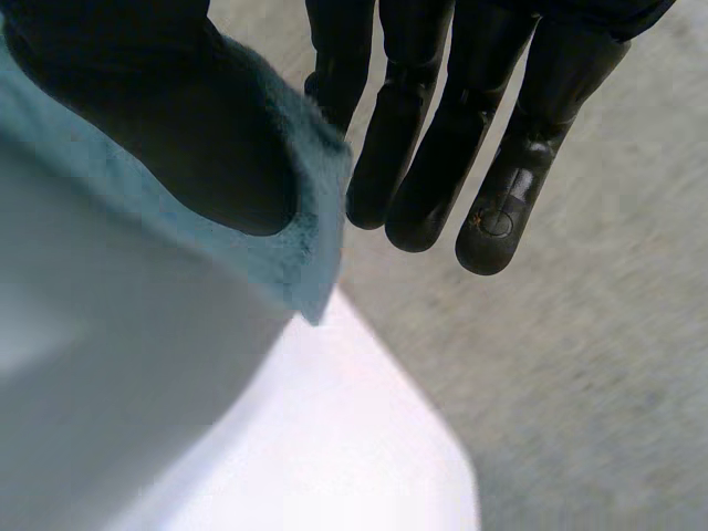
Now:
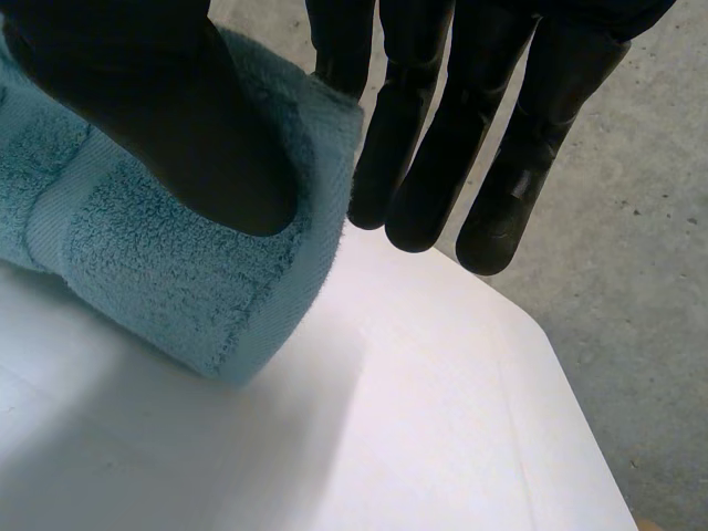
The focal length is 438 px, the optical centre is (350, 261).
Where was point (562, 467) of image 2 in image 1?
out of view
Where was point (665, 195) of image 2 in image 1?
[618, 380]
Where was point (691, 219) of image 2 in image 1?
[637, 410]
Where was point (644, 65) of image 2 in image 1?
[626, 260]
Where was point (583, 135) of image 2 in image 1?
[558, 302]
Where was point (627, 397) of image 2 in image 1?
out of view
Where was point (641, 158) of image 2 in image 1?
[604, 340]
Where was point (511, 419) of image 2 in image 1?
out of view
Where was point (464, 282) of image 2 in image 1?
[410, 405]
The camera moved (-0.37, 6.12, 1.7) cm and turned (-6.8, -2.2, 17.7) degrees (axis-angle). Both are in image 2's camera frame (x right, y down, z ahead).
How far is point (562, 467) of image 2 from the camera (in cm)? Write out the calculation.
Match in image 1: out of view, so can't triangulate
Depth by eye ≈ 35.0 cm
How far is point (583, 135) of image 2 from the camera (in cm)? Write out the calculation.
Match in image 1: (558, 302)
Lens distortion: small
Corrected for the turn = (558, 302) rotated by (6.8, 2.2, -17.7) degrees = (574, 182)
Disparity in y = 182 − 135 = 47 px
Pixels from centre = 182 − 261 = -79 px
Depth = (focal length × move down − pixels from centre × move ahead) / disparity = (438 × 6.12 − (-79) × 1.7) / 47 = (2680.56 − (-134.3)) / 47 = 2814.86 / 47 = 59.9 cm
